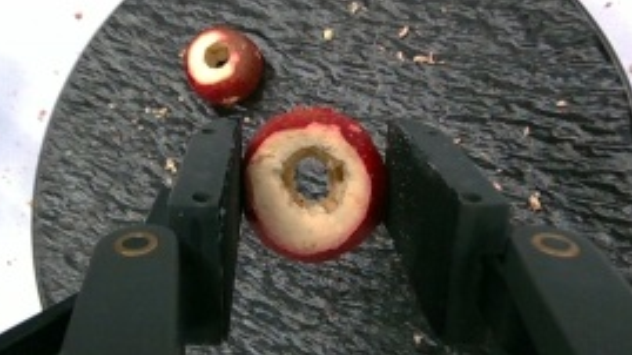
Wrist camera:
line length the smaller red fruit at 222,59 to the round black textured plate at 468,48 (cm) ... 9.1
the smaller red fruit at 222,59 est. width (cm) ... 2.7
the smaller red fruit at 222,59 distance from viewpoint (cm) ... 20.2
